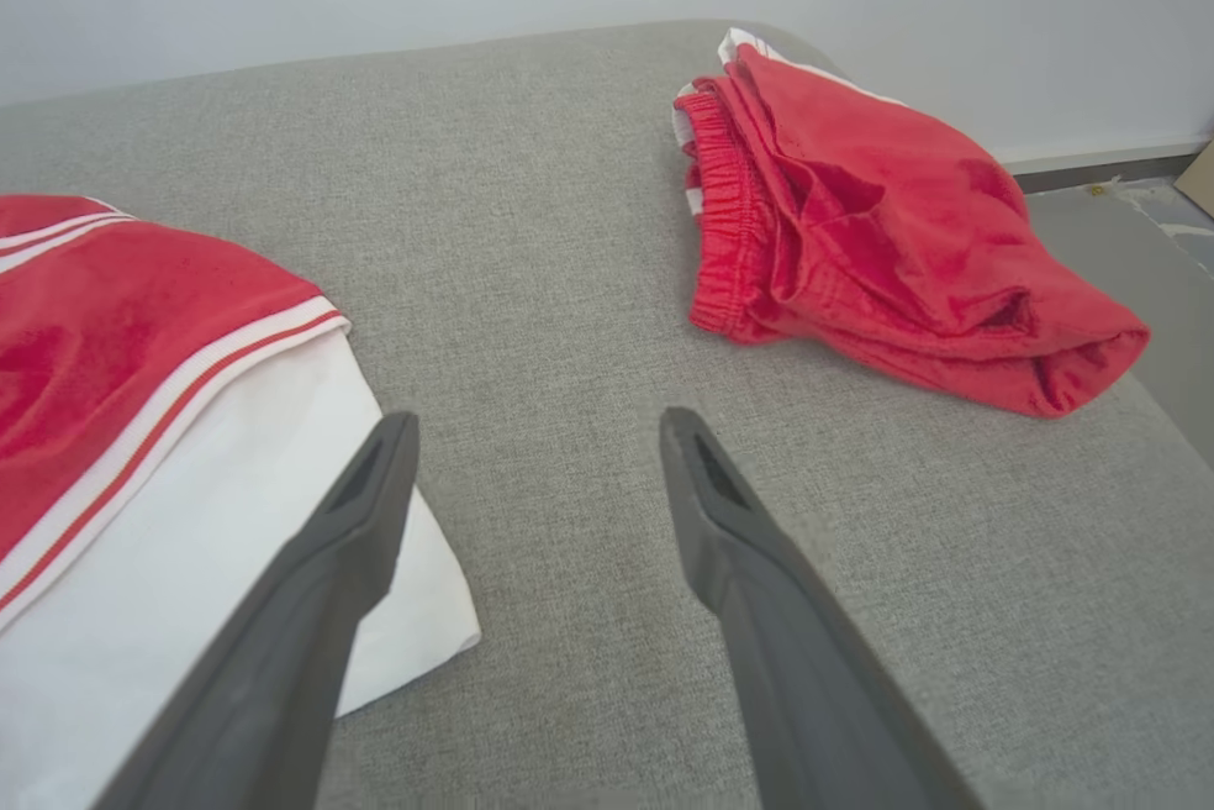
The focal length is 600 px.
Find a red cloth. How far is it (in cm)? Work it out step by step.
Pixel: (874, 252)
Opposite edges: (691, 169), (1135, 358)
Apparent span = √((1135 - 691)² + (358 - 169)²) = 483 px
Real span ≈ 16.9 cm
Depth = focal length · real span / apparent span = 600 · 16.9 / 483 = 21.0 cm
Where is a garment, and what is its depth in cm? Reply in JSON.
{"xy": [73, 413], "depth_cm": 17.6}
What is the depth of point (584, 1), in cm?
49.2
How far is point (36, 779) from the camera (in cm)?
14.4
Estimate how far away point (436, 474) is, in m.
0.191
